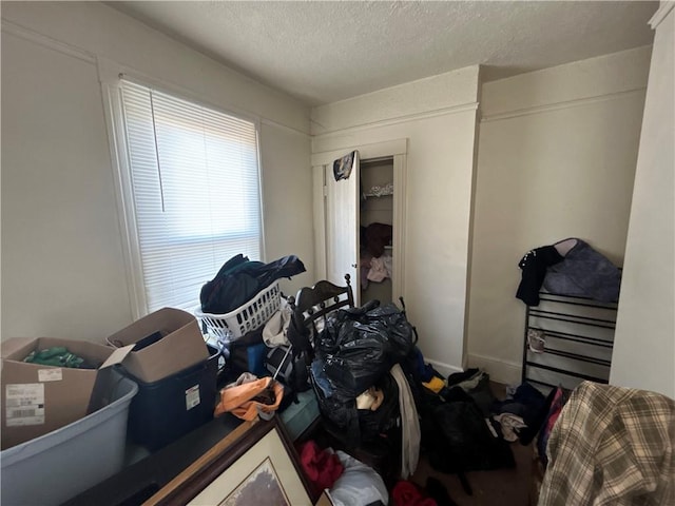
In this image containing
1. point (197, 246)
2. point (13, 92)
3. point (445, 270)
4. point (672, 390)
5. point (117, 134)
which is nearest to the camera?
point (672, 390)

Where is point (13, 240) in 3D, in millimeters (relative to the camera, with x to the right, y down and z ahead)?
(-1372, -51, 1126)

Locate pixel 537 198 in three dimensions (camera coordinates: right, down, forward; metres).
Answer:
(1.55, -0.42, 2.06)

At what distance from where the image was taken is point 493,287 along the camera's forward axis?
2.30 metres

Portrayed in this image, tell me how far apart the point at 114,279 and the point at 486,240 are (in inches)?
104

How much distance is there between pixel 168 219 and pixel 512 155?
2.54 meters

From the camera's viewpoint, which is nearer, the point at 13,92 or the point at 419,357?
the point at 13,92

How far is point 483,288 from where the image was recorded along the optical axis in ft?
7.69

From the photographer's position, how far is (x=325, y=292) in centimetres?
187

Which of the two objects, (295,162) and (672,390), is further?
(295,162)

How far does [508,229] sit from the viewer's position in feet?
7.16

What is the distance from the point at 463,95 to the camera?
1.97 m

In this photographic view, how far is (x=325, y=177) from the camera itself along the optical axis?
270 centimetres

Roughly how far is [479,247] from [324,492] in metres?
2.06

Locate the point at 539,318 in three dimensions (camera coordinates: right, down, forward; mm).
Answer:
(1617, 528, 2131)

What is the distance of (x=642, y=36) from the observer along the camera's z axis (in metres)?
1.57

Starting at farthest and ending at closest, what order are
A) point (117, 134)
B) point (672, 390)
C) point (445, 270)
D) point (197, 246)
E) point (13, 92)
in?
point (445, 270) → point (197, 246) → point (117, 134) → point (13, 92) → point (672, 390)

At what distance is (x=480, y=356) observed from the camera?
2.42 m

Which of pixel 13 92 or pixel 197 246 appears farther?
pixel 197 246

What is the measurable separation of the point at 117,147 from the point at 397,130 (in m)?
1.94

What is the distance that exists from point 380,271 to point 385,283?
0.24 metres

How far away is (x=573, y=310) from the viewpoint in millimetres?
2010

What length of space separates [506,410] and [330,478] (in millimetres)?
1436
